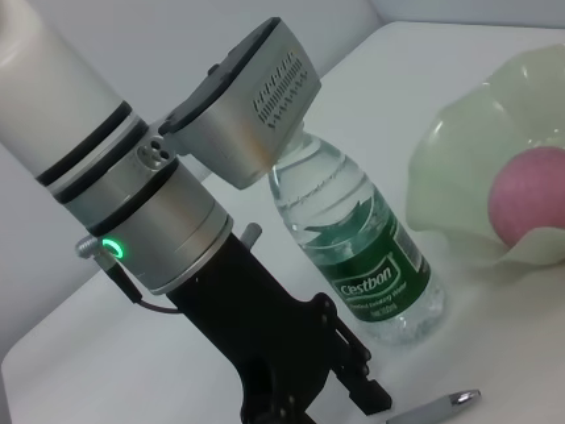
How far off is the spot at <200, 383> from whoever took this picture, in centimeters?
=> About 61.7cm
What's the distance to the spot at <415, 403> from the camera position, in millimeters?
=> About 474mm
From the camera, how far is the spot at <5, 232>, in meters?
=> About 0.868m
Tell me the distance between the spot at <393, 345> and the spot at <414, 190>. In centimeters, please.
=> About 10.4cm
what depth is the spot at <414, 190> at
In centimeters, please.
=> About 53.4cm
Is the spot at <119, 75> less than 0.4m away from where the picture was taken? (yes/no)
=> No
